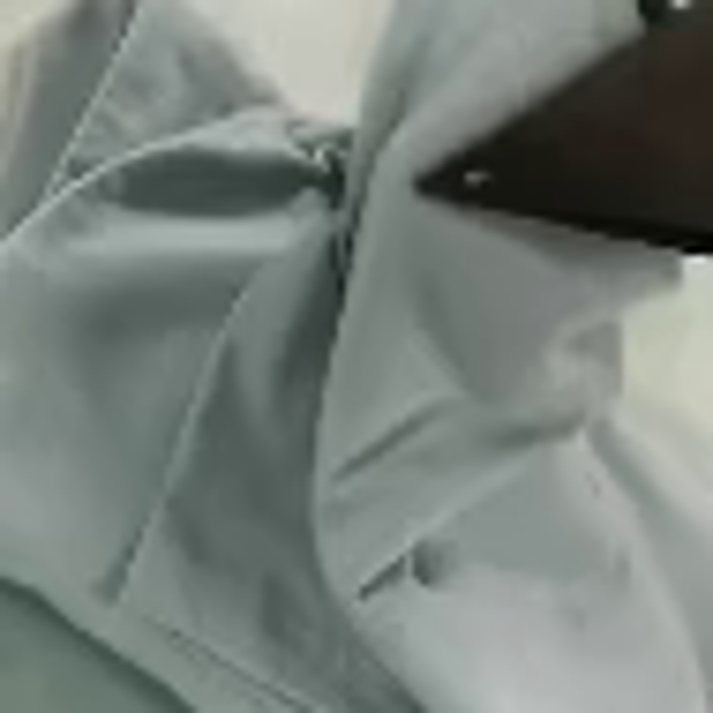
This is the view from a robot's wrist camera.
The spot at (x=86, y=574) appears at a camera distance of 17.9 in.
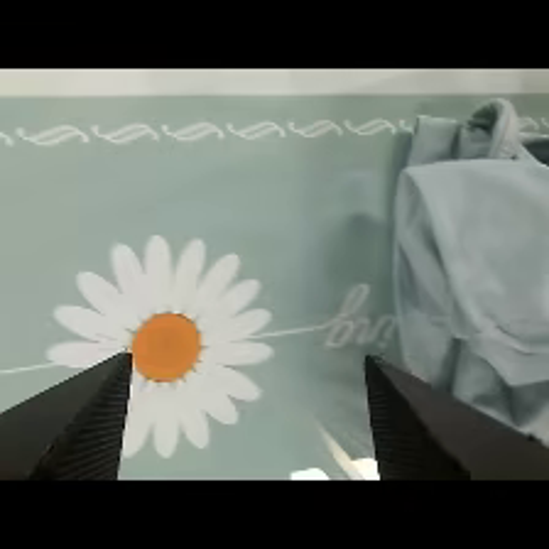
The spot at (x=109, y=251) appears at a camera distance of 11.8 in.
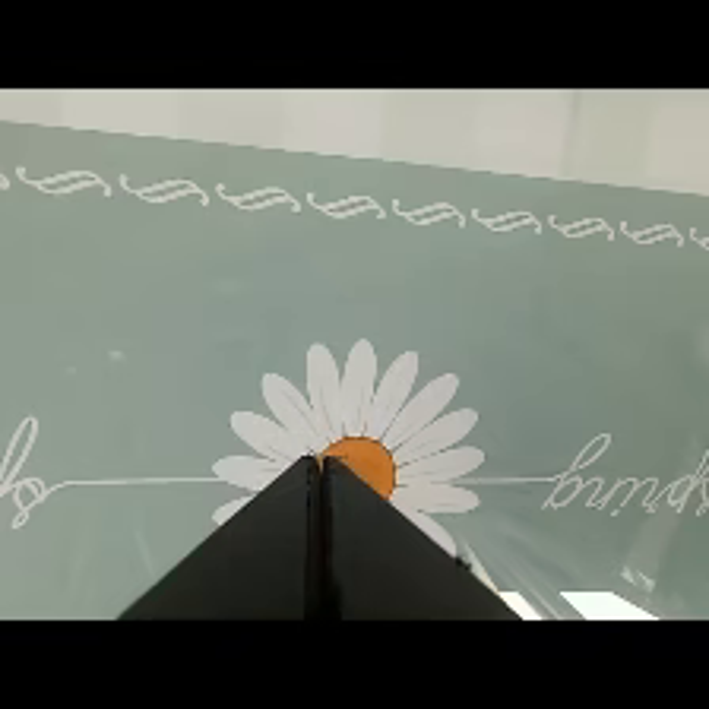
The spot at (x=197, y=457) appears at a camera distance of 12.1 in.
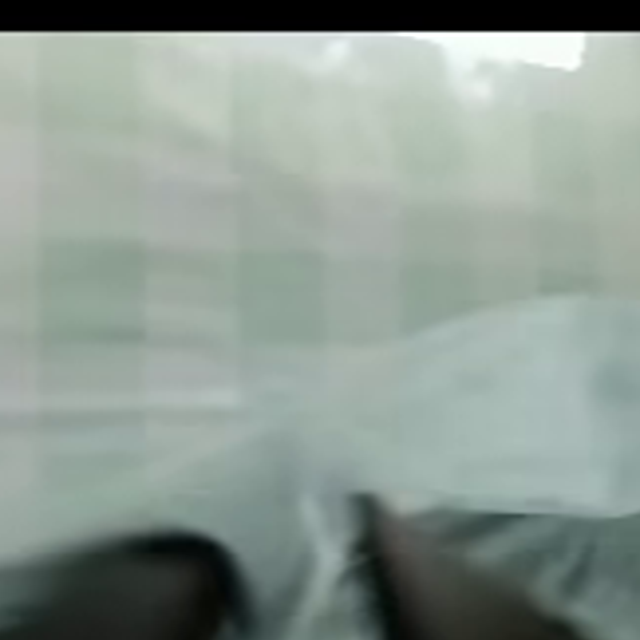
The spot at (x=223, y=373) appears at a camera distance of 14.6 in.
